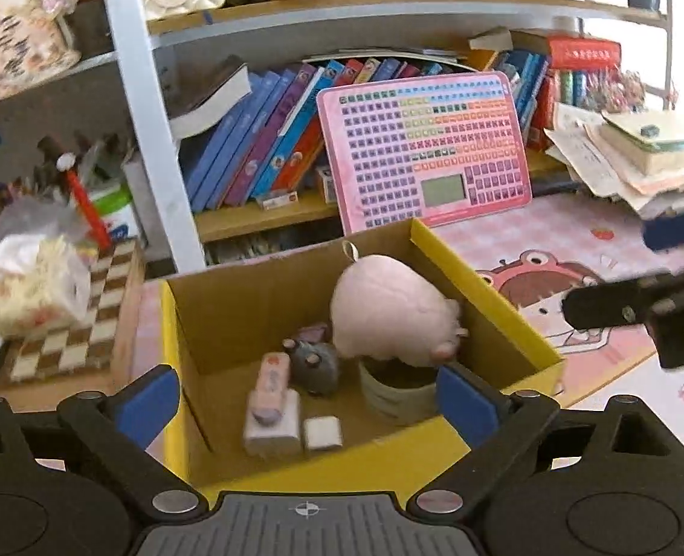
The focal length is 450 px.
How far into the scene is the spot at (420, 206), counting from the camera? 63.4 centimetres.
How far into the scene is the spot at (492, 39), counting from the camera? 70.7 centimetres.
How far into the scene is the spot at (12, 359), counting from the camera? 39.0 centimetres.
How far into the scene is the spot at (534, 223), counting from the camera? 63.2 centimetres.
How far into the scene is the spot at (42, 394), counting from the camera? 36.6 centimetres.
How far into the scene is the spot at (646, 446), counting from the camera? 7.2 centimetres.
